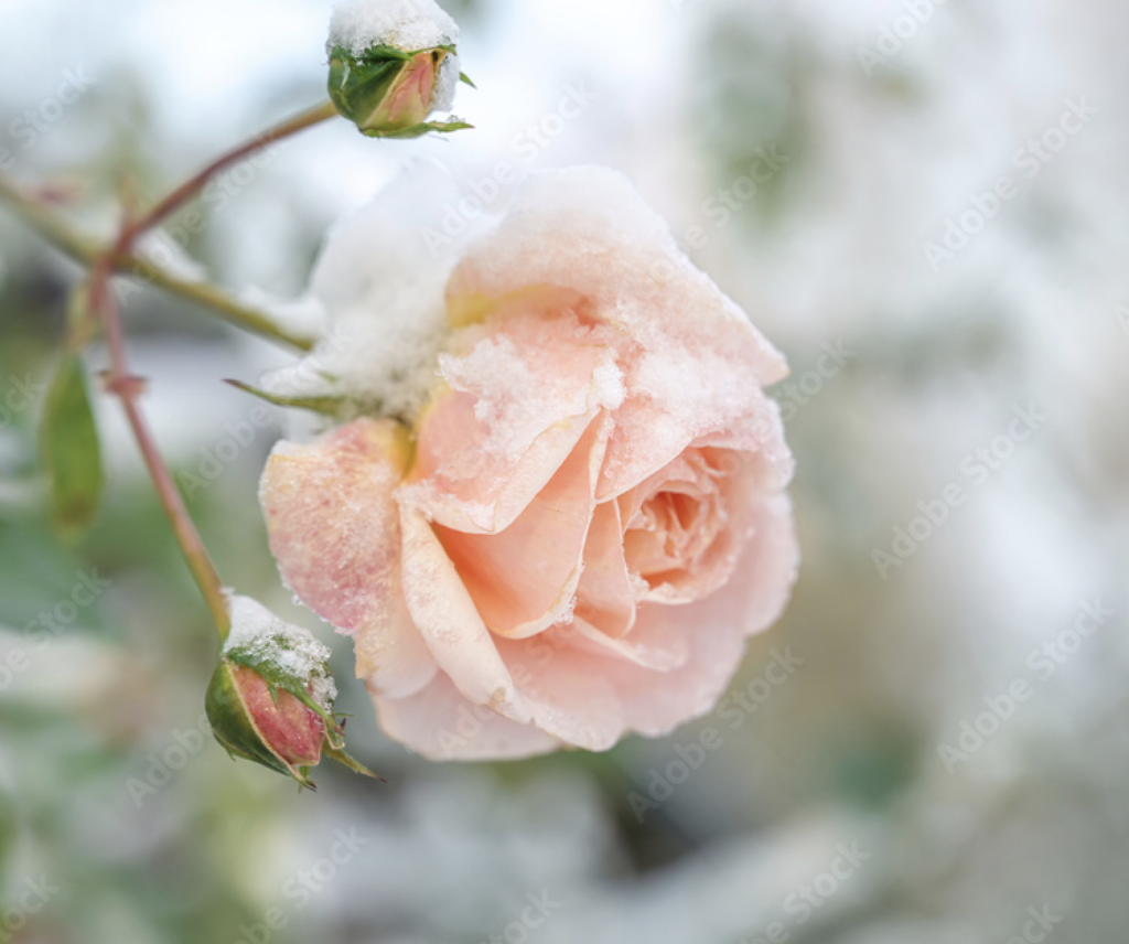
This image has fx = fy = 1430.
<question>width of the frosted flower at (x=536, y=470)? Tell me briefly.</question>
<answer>Probably around 7.8 centimetres.</answer>
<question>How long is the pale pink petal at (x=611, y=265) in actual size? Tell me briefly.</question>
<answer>Best guess, 4.3 centimetres.</answer>
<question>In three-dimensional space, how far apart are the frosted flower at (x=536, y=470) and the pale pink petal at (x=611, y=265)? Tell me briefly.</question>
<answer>Looks like 3.2 centimetres.</answer>
